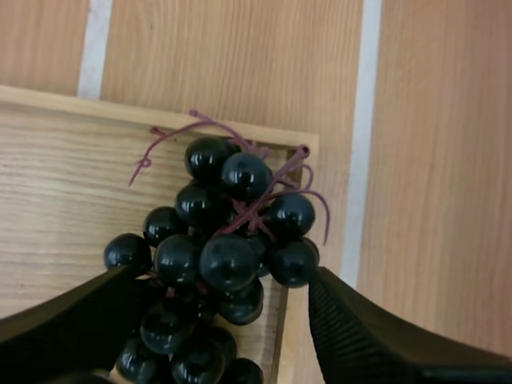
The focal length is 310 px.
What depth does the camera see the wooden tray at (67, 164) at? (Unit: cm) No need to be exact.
Approximately 16 centimeters
